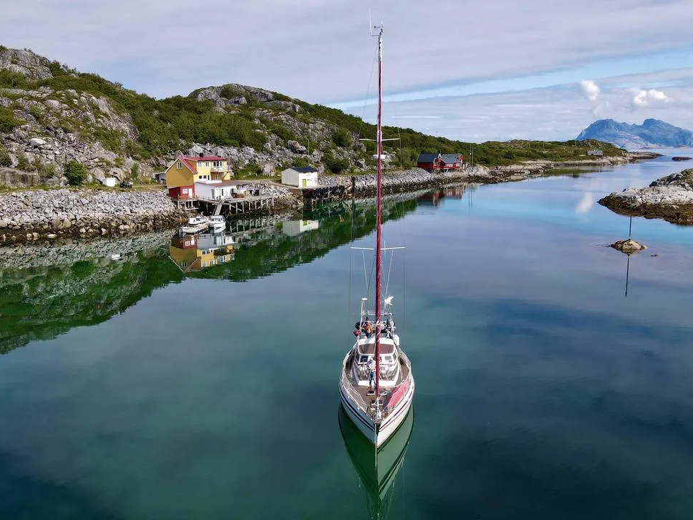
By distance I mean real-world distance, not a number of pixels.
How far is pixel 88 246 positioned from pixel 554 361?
169ft

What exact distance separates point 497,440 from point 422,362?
818cm

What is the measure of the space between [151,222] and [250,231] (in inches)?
516

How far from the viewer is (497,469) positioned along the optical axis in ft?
65.7

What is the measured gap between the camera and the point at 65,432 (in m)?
22.9

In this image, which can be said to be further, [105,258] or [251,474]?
[105,258]

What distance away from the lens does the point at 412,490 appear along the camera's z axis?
1911 centimetres

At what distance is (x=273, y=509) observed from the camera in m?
18.1

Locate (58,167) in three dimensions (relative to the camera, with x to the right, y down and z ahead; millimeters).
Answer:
(-41507, -13251, 77369)

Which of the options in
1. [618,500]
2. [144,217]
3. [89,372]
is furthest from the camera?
[144,217]

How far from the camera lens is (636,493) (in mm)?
18471

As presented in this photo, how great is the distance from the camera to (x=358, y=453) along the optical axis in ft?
69.0

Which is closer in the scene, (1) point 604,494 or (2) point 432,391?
(1) point 604,494

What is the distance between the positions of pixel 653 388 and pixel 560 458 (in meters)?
9.05

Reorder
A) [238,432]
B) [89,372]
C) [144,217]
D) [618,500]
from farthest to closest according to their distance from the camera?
[144,217] > [89,372] > [238,432] > [618,500]

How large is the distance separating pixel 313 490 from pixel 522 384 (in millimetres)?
12938

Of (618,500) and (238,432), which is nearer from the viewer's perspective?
(618,500)

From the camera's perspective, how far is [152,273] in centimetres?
5091

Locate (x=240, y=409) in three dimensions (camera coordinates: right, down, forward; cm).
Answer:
(-492, 699, 2480)

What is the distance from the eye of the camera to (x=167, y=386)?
89.2 ft

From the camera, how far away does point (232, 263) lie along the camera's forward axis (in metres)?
55.9

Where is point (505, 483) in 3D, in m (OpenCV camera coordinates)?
(5.83, 8.18, 19.20)

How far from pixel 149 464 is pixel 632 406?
21.3m
